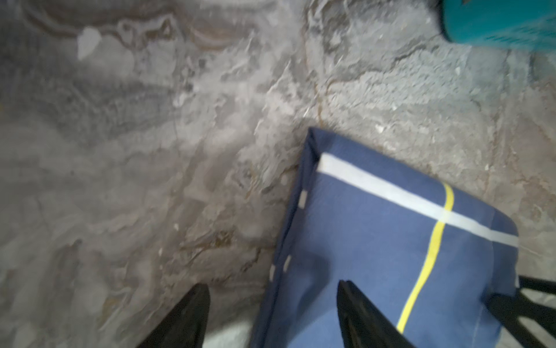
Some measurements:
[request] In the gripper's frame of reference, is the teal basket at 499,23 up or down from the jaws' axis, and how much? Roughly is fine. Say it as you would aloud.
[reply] up eleven centimetres
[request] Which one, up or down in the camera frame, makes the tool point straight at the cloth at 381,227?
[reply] up
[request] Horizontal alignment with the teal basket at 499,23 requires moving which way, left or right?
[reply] right
